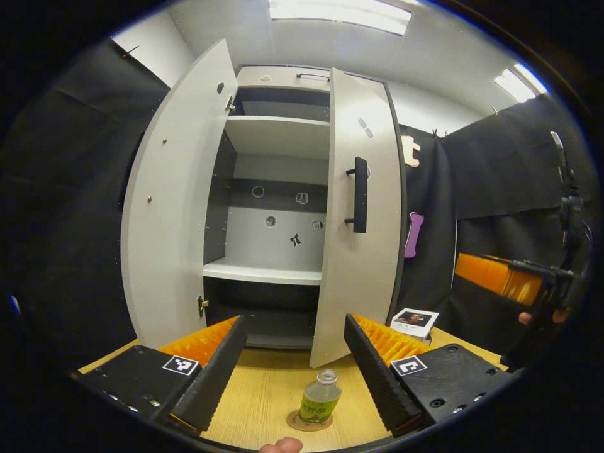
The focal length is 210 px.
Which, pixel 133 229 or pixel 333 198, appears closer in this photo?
pixel 133 229

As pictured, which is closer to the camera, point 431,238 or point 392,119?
point 392,119

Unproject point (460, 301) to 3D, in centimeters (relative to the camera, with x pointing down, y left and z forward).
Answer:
(53.1, -100.6, 90.9)

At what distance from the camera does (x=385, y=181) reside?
0.398 meters

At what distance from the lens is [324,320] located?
0.958ft

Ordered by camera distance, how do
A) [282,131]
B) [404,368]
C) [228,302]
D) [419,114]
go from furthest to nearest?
[419,114], [228,302], [282,131], [404,368]

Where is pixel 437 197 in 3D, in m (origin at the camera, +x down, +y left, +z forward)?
(-0.208, -0.830, 1.038)

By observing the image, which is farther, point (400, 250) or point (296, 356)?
point (296, 356)

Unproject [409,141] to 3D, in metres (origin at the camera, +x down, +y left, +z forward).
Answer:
(-0.604, -0.663, 1.032)

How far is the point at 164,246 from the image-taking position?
243 millimetres

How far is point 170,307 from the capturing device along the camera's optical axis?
0.800ft

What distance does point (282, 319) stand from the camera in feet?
1.876

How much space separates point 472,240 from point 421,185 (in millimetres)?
507

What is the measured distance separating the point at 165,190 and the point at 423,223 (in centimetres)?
122.2

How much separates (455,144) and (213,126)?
4.623 feet

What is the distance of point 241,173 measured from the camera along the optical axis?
66.9cm

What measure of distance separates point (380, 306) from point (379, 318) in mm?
35

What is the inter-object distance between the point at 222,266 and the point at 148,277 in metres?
0.297

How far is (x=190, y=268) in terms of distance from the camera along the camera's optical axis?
1.096ft

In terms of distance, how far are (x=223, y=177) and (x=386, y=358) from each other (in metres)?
0.607

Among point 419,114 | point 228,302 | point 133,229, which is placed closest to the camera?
point 133,229

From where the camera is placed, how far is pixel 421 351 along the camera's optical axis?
7.7 cm

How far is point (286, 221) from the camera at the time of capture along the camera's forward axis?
691 millimetres
